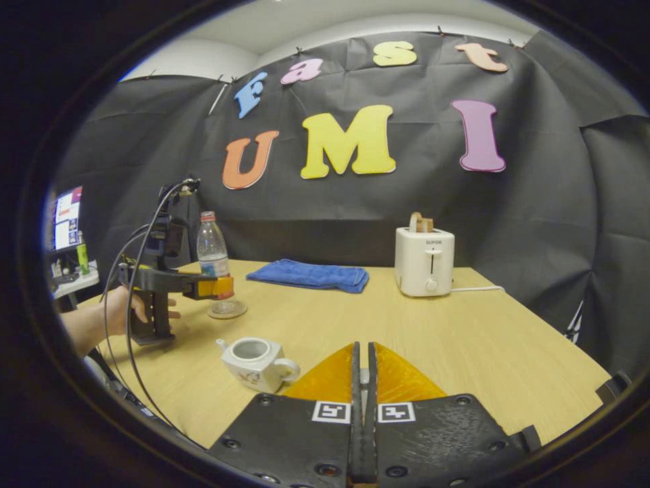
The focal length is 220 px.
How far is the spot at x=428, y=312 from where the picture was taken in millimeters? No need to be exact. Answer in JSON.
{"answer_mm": 375}
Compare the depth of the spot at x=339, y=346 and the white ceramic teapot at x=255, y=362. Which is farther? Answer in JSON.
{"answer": "spot at x=339, y=346"}
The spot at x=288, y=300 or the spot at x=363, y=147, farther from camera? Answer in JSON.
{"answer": "spot at x=363, y=147"}
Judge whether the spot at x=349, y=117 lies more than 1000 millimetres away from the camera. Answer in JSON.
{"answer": false}
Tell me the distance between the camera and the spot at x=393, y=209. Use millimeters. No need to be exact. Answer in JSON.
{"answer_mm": 665}
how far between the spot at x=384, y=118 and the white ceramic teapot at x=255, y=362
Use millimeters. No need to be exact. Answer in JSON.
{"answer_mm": 823}
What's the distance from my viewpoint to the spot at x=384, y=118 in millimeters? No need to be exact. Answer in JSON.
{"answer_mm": 628}
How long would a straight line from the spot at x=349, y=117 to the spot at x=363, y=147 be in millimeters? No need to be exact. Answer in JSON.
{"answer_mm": 164}
